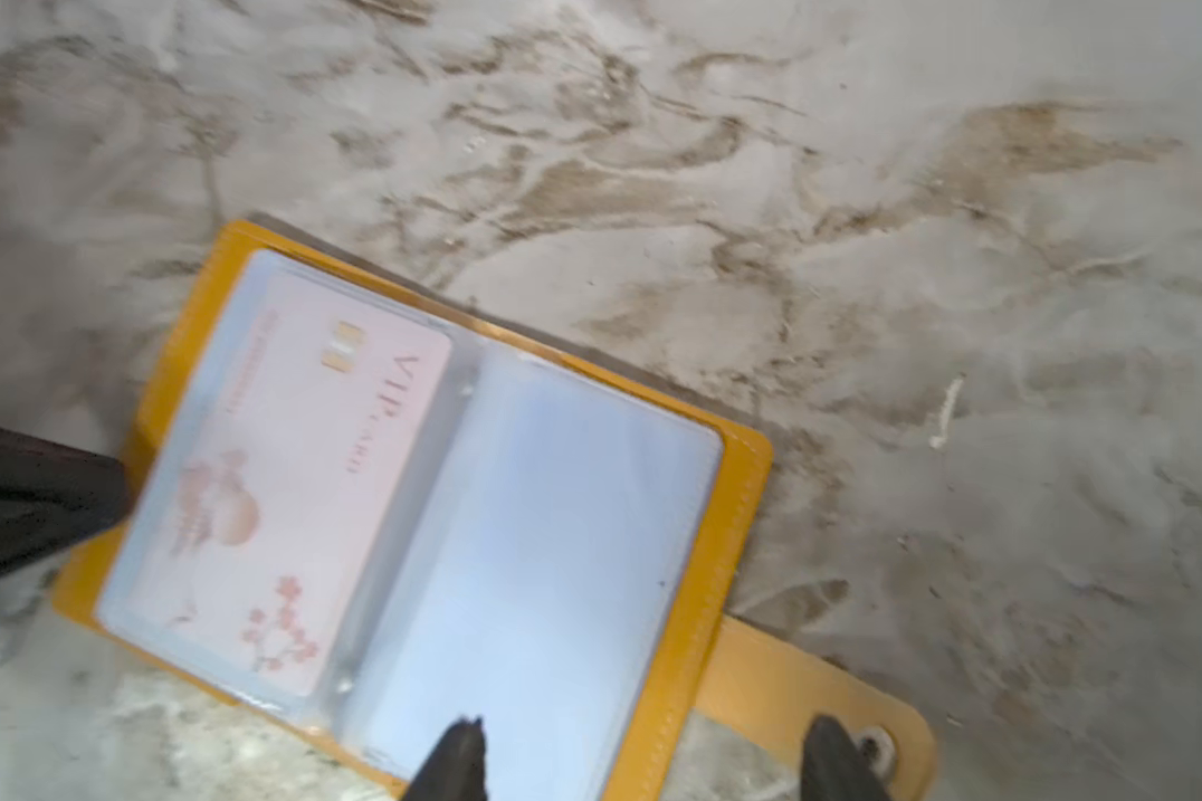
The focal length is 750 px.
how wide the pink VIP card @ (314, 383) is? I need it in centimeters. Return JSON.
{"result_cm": 6.1}
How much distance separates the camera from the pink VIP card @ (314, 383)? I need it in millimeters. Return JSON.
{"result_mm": 189}
